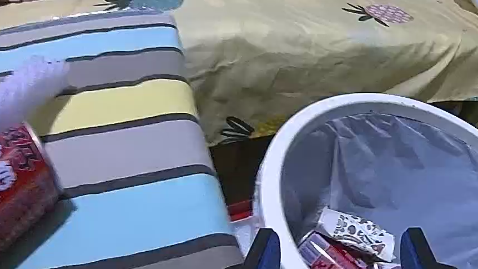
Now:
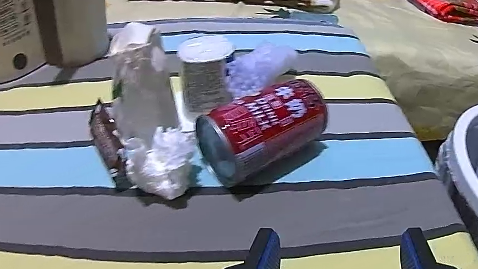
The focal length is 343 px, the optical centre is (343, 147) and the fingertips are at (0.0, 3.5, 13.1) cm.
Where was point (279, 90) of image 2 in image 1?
out of view
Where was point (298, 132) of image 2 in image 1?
[17, 206]
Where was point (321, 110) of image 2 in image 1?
[39, 168]
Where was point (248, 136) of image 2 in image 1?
out of view
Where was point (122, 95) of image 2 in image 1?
out of view
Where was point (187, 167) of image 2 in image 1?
out of view
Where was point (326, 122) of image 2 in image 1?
[55, 180]
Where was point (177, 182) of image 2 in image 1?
out of view
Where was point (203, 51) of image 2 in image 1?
out of view
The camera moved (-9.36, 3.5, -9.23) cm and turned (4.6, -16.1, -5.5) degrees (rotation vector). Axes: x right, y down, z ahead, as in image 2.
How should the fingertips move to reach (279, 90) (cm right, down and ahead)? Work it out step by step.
Same point in image 1: out of view, so can't triangulate
Depth ≈ 23.0 cm
Right of the camera = (x − centre x) × depth / focal length = (279 − 343) × 23.0 / 343 = -4.3 cm
Down from the camera = (y − centre y) × depth / focal length = (90 − 147) × 23.0 / 343 = -3.8 cm
From the fingertips = (right, down, depth) − fingertips = (-4.3, -3.8, 23.0) − (0.0, 3.5, 13.1) = (-4.3, -7.3, 9.9) cm
Would the fingertips close on that exact spot? no
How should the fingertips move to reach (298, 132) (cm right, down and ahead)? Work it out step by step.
Same point in image 1: (17, 206)
Lens distortion: too large to triangulate
Depth ≈ 23.1 cm
Right of the camera = (x − centre x) × depth / focal length = (298 − 343) × 23.1 / 343 = -3.0 cm
Down from the camera = (y − centre y) × depth / focal length = (132 − 147) × 23.1 / 343 = -1.0 cm
From the fingertips = (right, down, depth) − fingertips = (-3.0, -1.0, 23.1) − (0.0, 3.5, 13.1) = (-3.0, -4.5, 10.0) cm
Would the fingertips close on that exact spot? no
